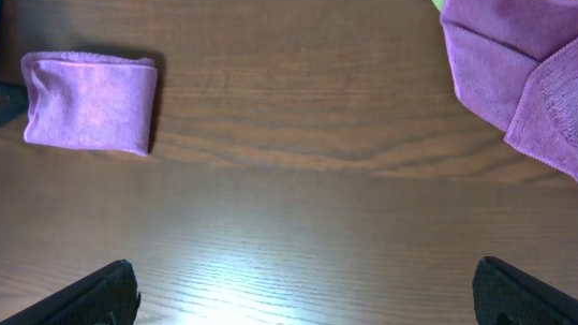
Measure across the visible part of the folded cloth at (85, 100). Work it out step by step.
True span ≈ 11.1 cm
Edge pixels: (81, 149), (90, 53)
Span in pixels = √((90 - 81)² + (149 - 53)²) = 96 px
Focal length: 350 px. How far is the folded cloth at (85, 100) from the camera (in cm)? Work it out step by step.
Depth = focal length × true span / span in pixels = 350 × 11.1 / 96 = 40.5 cm
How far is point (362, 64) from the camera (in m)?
0.372
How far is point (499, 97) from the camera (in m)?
0.330
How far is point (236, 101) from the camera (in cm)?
39.8
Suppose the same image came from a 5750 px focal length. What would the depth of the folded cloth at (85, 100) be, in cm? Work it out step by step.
Depth = focal length × true span / span in pixels = 5750 × 11.1 / 96 = 664.8 cm
